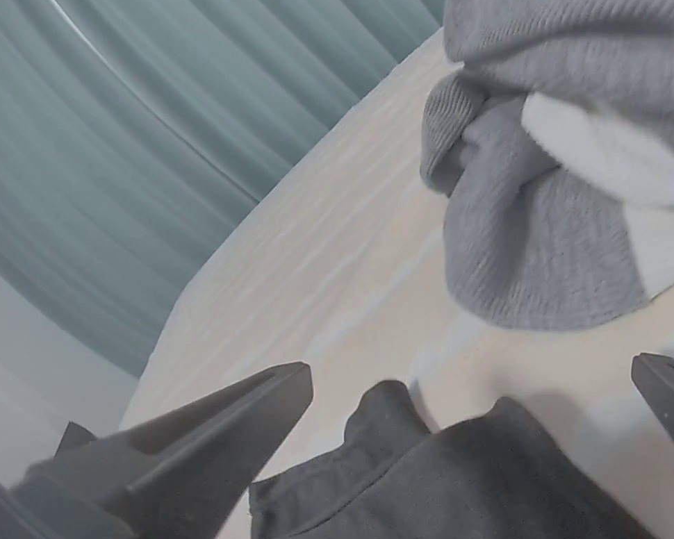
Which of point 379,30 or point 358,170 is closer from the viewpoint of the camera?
point 358,170

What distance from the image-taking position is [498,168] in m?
0.149

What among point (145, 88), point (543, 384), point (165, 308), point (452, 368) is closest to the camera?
point (543, 384)

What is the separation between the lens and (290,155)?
4.593 feet

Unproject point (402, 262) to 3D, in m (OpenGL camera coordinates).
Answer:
(0.043, 0.004, -0.241)

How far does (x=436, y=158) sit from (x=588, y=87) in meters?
0.120

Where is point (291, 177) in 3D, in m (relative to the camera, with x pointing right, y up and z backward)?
(-0.125, 0.235, -0.954)

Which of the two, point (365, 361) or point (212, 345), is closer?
point (365, 361)

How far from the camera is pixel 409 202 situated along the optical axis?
28.2 cm

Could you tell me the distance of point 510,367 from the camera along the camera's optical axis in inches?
5.15

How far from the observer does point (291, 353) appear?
0.304 m

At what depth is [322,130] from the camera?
1.330 meters

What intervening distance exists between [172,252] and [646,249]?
186.7cm

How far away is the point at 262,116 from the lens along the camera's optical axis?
1.316 m

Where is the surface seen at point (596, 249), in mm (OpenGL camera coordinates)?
(92, 4, -107)

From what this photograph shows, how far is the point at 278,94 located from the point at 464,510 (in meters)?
1.382

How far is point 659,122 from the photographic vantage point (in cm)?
7.5

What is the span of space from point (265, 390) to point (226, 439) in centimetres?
1.7

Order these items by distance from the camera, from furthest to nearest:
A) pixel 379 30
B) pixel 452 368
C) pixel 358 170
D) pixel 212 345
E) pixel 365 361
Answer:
pixel 379 30, pixel 212 345, pixel 358 170, pixel 365 361, pixel 452 368

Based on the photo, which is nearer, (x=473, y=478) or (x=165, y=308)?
(x=473, y=478)

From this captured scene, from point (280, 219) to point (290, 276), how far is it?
0.951 feet

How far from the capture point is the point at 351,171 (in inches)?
19.18

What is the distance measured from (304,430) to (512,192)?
18.6 cm
